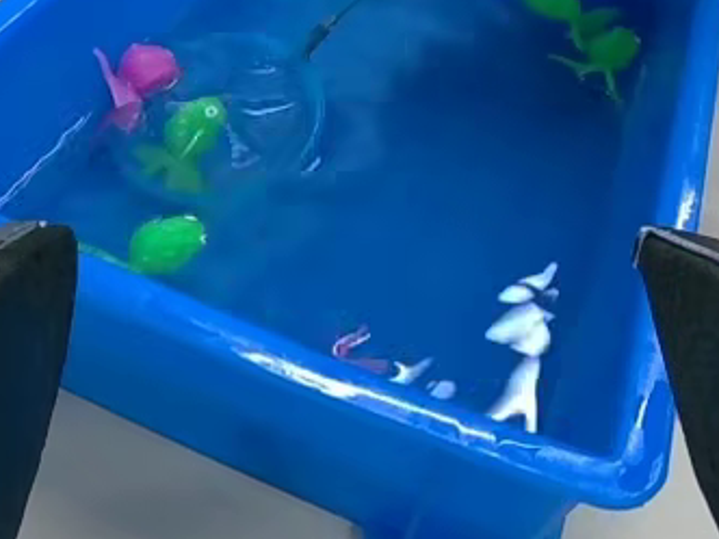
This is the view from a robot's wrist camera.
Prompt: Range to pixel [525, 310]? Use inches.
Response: 10.0 inches, roughly.

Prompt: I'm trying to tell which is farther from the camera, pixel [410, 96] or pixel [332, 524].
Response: pixel [410, 96]

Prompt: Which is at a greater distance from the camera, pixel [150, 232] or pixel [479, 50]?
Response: Pixel [479, 50] is the more distant one.

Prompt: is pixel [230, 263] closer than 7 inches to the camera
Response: No.

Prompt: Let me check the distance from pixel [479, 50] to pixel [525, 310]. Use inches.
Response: About 4.8 inches apart.

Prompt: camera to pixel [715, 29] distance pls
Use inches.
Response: 10.0 inches or so.

